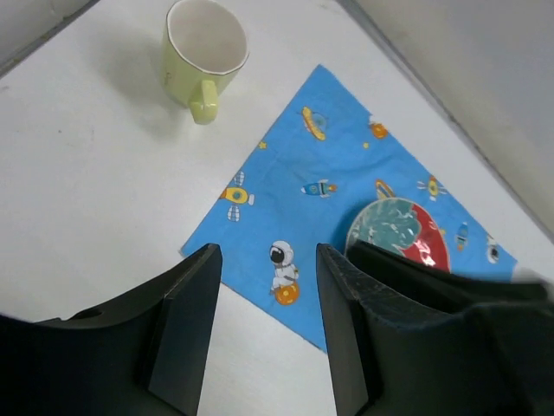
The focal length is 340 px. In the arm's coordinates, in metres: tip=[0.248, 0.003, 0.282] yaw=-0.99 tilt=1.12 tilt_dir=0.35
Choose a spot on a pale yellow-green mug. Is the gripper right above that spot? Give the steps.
Pale yellow-green mug: pixel (204, 36)
Going straight down, the gripper lands at: (173, 264)
Error right in the image ≈ 0.006 m
Error up in the image ≈ 0.234 m
Image right, in the arm's axes = (cos(yaw), sin(yaw)) = (cos(-0.99), sin(-0.99)) = (0.549, -0.836)
Image up, in the arm's axes = (-sin(yaw), cos(yaw)) = (0.836, 0.549)
Move = error right * image right + error up * image up = 0.006 * (0.549, -0.836) + 0.234 * (0.836, 0.549) = (0.199, 0.123) m
Goal = tip + move = (0.248, 0.003) + (0.199, 0.123) = (0.447, 0.126) m
Length of the move = sqrt(0.199^2 + 0.123^2) = 0.234 m
Lined up (within 0.02 m)? 0.234 >= 0.02, so no
